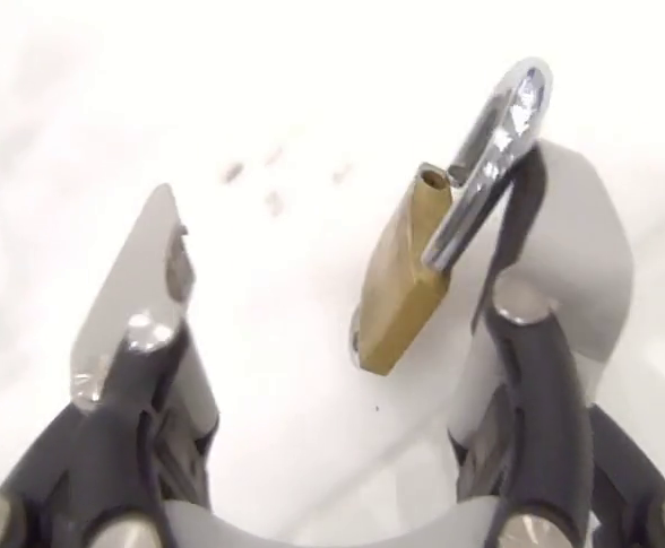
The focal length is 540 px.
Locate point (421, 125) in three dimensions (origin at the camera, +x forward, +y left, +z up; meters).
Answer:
(0.171, -0.029, 0.048)

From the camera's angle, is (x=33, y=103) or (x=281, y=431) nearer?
(x=281, y=431)

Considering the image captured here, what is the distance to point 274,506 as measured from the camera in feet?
0.61

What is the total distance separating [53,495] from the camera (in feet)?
0.24

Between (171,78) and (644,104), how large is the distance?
0.623 feet

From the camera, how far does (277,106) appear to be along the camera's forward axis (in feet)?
0.67

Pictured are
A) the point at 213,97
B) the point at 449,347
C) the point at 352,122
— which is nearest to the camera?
the point at 449,347

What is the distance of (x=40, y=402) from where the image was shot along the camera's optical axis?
25.0 centimetres

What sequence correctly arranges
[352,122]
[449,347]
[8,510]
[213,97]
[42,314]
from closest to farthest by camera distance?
1. [8,510]
2. [449,347]
3. [352,122]
4. [213,97]
5. [42,314]

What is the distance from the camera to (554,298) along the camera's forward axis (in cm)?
7.7

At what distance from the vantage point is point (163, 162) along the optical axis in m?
0.23

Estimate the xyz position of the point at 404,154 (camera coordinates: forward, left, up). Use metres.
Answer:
(0.173, -0.023, 0.039)

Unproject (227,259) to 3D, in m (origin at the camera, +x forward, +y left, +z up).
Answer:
(0.206, 0.039, 0.006)

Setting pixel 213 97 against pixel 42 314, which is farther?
pixel 42 314

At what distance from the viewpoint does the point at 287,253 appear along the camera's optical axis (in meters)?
0.19

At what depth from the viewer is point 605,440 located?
8.0 cm

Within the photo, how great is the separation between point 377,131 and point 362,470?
10.7cm

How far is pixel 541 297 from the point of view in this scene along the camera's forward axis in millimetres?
75

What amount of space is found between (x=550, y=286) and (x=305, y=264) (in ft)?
0.39

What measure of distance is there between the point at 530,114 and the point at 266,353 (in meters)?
0.13

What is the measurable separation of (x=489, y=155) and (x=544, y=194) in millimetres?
12

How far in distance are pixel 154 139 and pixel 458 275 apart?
0.493 feet

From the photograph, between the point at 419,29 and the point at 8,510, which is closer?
the point at 8,510
